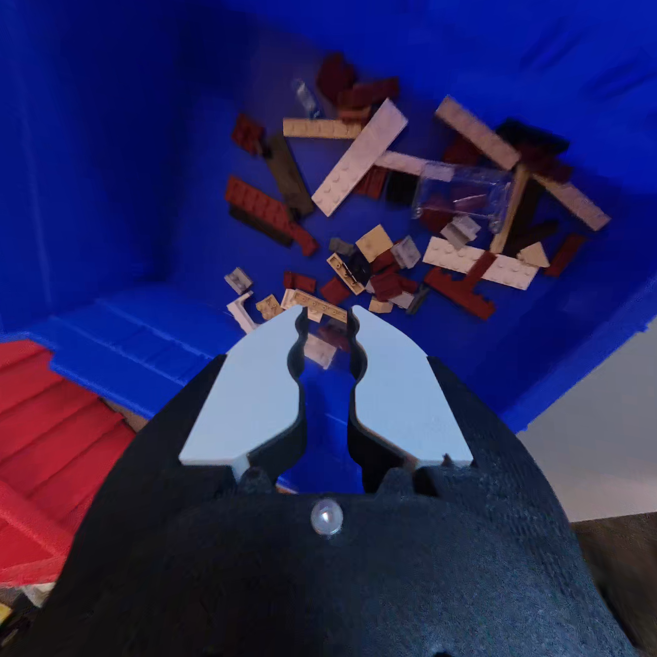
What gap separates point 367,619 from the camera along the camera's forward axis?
0.039 metres

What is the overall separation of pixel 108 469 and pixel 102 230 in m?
0.226

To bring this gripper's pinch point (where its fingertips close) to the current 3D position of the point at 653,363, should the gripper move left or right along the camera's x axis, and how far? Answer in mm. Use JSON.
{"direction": "right", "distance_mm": 207}

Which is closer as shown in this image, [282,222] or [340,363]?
[282,222]

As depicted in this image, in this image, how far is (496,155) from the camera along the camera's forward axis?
140mm

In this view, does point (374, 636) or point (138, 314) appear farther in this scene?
point (138, 314)

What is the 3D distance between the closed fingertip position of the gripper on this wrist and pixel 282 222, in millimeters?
81

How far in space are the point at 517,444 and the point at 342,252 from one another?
5.73 inches

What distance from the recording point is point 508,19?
84mm

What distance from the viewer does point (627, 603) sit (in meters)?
1.406

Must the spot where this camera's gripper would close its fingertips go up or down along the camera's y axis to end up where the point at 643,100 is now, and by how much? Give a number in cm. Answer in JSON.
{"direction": "up", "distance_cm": 6.5}

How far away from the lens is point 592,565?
4.483ft

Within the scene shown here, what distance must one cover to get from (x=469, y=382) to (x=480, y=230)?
0.106 m

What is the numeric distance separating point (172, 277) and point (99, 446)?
184 mm

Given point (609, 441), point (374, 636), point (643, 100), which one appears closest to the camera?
point (374, 636)

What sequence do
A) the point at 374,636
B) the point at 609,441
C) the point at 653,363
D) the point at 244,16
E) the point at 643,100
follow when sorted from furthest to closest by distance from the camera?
the point at 609,441
the point at 653,363
the point at 244,16
the point at 643,100
the point at 374,636

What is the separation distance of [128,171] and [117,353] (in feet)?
0.369

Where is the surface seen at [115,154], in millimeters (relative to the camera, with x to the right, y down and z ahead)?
(-123, -100, 159)

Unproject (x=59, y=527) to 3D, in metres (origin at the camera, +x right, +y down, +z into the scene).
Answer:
(-0.206, 0.152, 0.211)

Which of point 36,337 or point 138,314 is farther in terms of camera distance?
point 138,314

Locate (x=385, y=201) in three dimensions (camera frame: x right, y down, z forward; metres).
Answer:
(0.035, -0.078, 0.170)

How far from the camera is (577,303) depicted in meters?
0.146

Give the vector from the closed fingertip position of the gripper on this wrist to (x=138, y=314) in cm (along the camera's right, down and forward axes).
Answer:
(-13.6, -0.1, 5.3)

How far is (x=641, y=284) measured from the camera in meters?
0.120

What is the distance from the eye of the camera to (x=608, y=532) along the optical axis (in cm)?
126.0

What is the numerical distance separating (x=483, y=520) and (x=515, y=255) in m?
0.161

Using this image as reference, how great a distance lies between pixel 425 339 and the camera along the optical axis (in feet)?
0.661
